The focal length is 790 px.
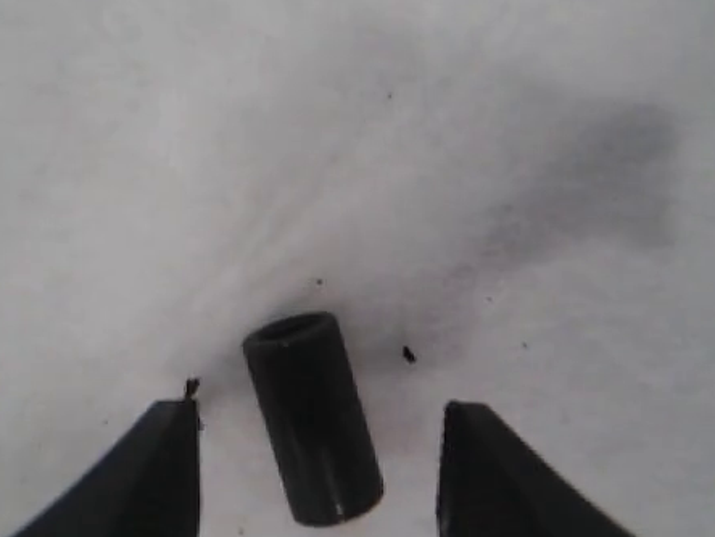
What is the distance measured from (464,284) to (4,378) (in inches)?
3.64

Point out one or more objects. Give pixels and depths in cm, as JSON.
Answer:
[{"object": "sleeve", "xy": [309, 420], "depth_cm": 14.5}]

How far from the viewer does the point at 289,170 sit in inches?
6.11

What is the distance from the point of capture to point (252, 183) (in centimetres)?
15.5

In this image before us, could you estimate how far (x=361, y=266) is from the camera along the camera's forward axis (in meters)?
0.158

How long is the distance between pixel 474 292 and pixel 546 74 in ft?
0.148

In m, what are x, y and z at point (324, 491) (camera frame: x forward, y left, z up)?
(0.147, 0.006, -0.041)

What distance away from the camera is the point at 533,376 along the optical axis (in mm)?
163

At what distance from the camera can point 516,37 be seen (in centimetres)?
15.7

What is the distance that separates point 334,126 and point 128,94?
0.040 meters

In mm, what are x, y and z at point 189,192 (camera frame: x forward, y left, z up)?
(154, 33, 15)

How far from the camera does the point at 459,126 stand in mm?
158

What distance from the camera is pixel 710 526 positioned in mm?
169

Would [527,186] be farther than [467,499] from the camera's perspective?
Yes

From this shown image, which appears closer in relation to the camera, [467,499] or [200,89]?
[467,499]

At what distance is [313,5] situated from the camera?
15.3 centimetres
